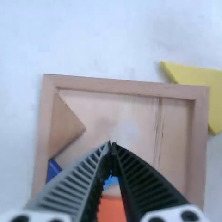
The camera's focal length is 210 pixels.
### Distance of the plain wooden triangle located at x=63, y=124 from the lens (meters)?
0.171 m

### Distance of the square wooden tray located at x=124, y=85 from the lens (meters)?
0.166 m

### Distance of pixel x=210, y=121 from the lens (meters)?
0.158 m

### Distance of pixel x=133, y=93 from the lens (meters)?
0.165 m

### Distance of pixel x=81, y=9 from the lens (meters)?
0.181 m

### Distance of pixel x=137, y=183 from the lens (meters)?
0.095 m

